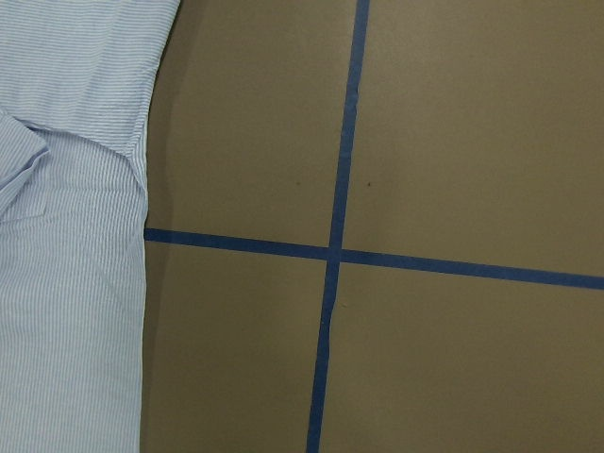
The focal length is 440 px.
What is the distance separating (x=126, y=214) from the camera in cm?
33.4

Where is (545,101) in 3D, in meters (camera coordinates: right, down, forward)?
(0.190, -0.097, 0.340)

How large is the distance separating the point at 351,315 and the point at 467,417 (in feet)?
0.380

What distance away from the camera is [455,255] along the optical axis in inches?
13.17

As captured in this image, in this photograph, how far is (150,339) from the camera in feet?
1.083

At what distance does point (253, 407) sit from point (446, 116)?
26.7cm

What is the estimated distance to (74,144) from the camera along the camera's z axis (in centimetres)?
33.7

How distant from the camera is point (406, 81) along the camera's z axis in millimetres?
341

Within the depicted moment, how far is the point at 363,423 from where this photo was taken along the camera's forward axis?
328 mm

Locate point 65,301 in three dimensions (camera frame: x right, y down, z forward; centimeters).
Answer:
(-17.8, 5.7, 32.7)

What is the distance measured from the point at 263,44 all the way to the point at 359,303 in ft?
0.703

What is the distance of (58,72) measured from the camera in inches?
13.37

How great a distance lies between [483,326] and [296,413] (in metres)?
0.156

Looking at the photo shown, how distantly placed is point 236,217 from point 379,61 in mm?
165

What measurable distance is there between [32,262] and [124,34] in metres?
0.190

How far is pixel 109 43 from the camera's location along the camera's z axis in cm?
34.1

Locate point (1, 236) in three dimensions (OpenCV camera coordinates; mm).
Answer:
(-229, 9, 330)

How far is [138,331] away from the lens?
1.079 ft
